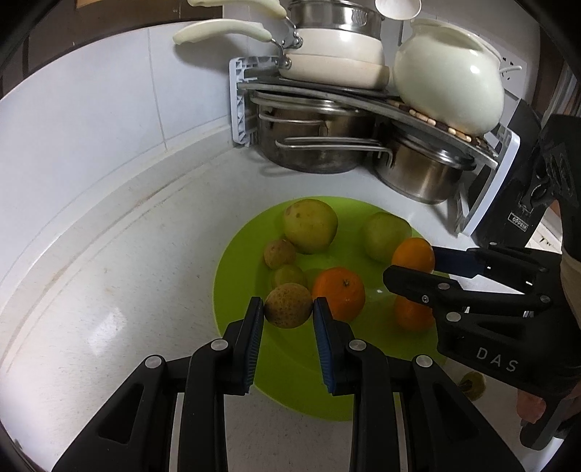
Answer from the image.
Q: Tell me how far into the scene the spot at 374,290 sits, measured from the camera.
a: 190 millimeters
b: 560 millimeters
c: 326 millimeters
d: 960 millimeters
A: a
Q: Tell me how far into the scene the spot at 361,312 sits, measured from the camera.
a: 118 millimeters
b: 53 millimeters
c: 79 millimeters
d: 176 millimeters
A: d
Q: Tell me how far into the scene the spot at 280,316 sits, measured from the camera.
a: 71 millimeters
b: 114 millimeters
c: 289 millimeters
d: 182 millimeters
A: b
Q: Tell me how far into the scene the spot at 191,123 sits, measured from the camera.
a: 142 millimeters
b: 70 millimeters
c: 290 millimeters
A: c
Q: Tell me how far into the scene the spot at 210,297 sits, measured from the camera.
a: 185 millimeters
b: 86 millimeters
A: a
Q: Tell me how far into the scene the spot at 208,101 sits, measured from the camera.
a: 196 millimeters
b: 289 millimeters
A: b
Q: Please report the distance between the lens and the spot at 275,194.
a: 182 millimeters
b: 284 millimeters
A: b
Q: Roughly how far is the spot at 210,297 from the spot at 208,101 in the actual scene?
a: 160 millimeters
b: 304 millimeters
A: b
